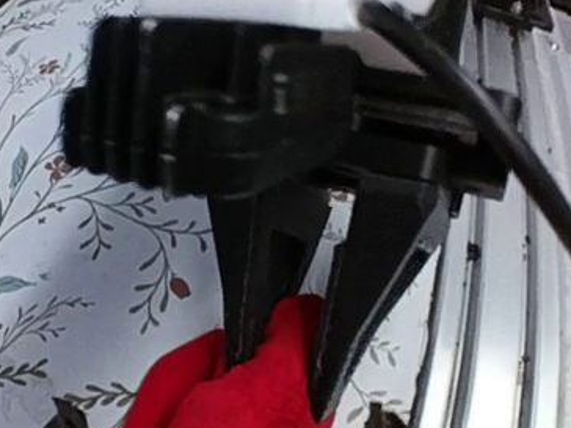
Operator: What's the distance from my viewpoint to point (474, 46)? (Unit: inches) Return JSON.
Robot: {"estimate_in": 14.0}
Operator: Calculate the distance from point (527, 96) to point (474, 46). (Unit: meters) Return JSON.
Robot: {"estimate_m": 0.059}
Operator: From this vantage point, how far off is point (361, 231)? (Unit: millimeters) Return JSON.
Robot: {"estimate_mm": 133}
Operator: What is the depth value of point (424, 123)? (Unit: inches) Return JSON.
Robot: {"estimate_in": 5.2}
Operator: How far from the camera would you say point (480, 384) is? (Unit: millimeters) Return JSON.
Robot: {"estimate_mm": 199}
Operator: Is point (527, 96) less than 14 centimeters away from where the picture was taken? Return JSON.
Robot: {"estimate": false}
